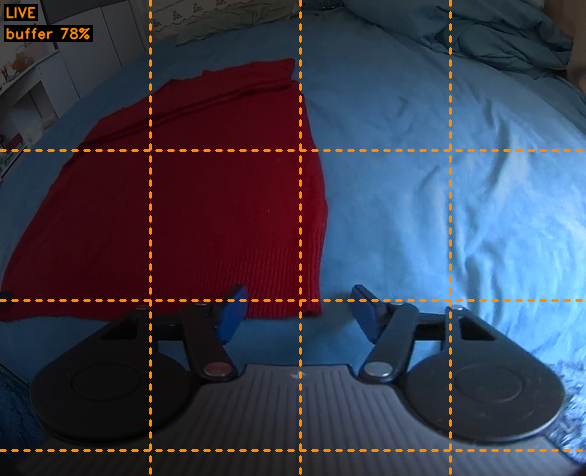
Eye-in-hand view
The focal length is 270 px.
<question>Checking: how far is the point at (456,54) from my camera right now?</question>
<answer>About 0.425m.</answer>
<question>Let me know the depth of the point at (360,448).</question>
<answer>About 0.038m.</answer>
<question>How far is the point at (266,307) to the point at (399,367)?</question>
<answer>About 0.125m.</answer>
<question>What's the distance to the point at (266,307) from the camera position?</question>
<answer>About 0.175m.</answer>
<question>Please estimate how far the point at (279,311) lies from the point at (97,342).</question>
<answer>About 0.124m.</answer>
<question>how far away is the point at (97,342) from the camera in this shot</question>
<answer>About 0.059m.</answer>
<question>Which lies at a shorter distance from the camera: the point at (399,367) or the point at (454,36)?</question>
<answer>The point at (399,367).</answer>
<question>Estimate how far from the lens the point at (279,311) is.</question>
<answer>About 0.173m.</answer>
